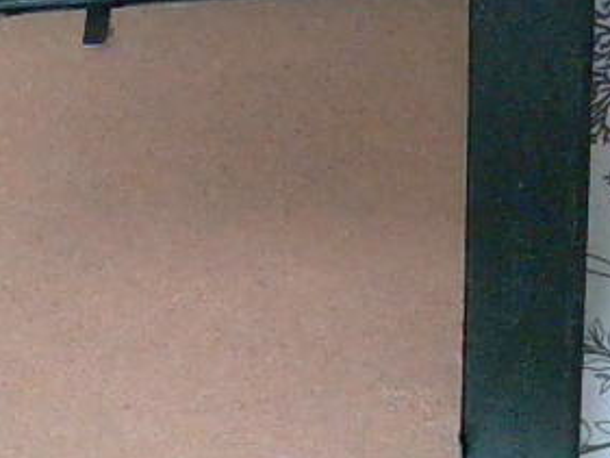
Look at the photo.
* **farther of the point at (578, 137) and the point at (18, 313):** The point at (18, 313).
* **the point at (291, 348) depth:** 0.133 m.
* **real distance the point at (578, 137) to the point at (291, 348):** 0.052 m.
